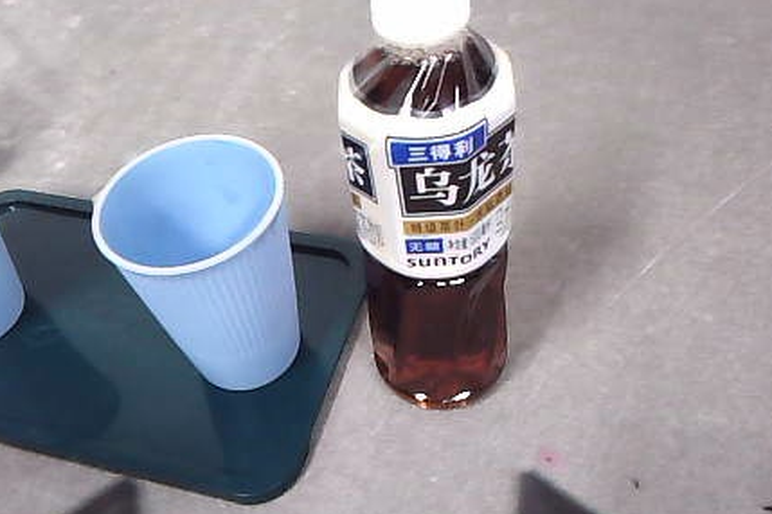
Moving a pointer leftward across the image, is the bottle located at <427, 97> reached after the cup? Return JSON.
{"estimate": "no"}
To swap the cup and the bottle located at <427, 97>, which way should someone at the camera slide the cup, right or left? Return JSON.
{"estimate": "right"}
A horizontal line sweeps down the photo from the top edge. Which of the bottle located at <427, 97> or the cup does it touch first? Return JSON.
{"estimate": "the bottle"}
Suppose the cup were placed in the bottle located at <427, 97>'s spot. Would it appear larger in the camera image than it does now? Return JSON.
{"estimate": "yes"}
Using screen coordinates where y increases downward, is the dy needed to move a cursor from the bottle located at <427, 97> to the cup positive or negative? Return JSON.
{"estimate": "positive"}
